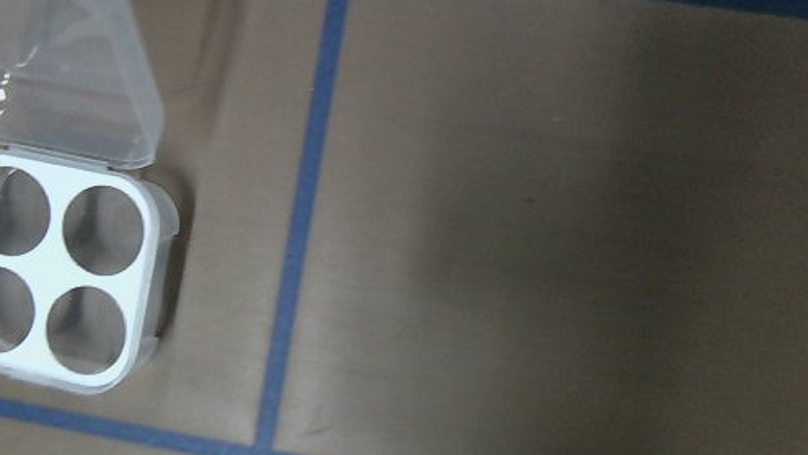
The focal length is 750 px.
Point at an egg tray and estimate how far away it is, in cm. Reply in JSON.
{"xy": [54, 243], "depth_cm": 34.4}
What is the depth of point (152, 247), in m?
0.335
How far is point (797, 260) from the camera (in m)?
0.324
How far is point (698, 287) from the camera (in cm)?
33.2
